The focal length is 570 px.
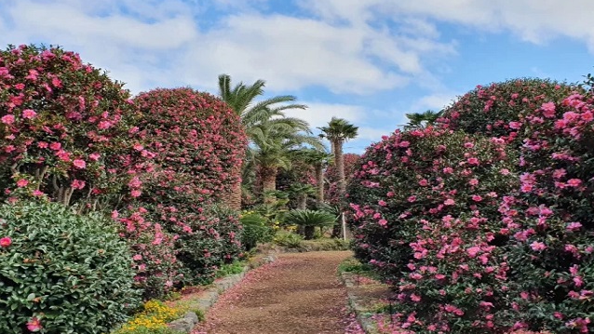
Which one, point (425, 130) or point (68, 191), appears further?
point (425, 130)

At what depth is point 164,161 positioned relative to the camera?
39.0 ft

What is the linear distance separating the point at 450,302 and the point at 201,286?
6373 mm

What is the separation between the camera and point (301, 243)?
20.3 metres

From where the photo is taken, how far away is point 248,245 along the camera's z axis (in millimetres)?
17851

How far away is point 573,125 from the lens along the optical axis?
14.5 feet

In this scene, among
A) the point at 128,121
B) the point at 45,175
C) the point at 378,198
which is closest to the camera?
the point at 45,175

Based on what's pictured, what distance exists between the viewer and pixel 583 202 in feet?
14.3

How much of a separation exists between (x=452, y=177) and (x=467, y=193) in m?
0.32

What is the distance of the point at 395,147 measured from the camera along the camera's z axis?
9.43m

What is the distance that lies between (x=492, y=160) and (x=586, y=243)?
13.8 feet

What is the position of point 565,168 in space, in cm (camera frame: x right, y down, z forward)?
(217, 2, 456)

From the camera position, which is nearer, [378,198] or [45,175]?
[45,175]

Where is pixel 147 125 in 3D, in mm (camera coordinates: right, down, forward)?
(-3173, -890, 12157)

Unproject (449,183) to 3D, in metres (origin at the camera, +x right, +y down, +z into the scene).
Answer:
(2.22, 0.24, 8.24)

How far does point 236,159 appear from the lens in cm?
1455

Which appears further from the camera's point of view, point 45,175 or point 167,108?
point 167,108

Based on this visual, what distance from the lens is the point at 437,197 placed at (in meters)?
8.28

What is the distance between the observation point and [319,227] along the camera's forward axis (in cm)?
2293

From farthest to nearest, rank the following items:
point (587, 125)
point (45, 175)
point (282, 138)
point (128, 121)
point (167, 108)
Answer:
point (282, 138) > point (167, 108) > point (128, 121) > point (45, 175) > point (587, 125)

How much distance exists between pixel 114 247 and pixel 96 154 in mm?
2956

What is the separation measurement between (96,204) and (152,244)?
121cm

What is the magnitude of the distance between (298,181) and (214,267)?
1869cm
